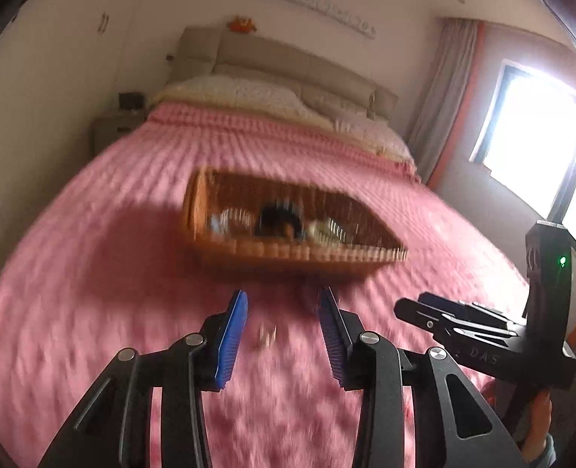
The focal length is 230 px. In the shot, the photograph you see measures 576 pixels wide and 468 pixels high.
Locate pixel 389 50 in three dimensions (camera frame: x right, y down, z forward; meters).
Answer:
(0.954, -1.713, 1.509)

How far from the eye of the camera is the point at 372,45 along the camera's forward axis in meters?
1.468

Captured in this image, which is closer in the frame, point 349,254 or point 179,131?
point 349,254

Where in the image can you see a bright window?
(528,138)

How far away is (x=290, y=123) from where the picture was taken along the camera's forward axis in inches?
43.12

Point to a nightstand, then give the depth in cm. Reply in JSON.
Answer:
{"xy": [113, 131], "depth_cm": 111.1}

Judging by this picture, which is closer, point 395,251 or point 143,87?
point 395,251

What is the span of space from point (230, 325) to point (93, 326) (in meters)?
0.155

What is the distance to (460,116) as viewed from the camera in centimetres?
148.5

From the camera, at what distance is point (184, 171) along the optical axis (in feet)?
1.361

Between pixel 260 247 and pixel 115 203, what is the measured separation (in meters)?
0.244

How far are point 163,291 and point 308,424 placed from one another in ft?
0.572

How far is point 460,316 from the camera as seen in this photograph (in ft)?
0.505

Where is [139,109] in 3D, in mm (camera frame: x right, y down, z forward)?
(-1102, -937, 1290)

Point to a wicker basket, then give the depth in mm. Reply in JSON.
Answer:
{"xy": [222, 247], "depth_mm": 189}

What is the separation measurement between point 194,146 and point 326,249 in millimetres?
504

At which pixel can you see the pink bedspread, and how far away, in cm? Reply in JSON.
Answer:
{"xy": [95, 289], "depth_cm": 16.1}

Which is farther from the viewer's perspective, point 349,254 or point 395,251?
point 395,251

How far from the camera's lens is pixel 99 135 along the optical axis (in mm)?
1081

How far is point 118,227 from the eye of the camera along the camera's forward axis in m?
0.238

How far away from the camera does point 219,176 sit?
0.323 metres
